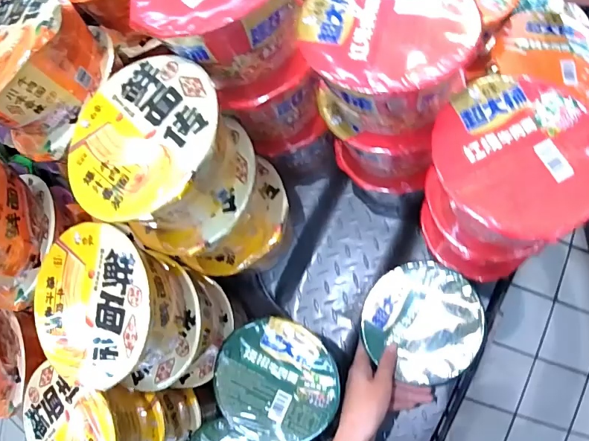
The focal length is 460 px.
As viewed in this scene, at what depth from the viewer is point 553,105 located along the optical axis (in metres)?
0.33

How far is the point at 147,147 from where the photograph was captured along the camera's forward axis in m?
0.35

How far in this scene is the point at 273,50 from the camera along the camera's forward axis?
389 mm

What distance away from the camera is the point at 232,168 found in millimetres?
433

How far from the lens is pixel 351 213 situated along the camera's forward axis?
0.63 metres

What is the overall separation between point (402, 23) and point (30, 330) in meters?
0.50

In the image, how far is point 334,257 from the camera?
621 millimetres

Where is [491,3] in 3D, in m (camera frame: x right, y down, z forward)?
(0.209, -0.252, 0.443)

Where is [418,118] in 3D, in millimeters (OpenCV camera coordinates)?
(105, -90, 380)

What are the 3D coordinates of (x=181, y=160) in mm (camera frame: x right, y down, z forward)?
(-87, -45, 341)

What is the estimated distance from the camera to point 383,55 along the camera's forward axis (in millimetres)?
332

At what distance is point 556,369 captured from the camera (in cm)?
128.7

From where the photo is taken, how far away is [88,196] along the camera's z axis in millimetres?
357
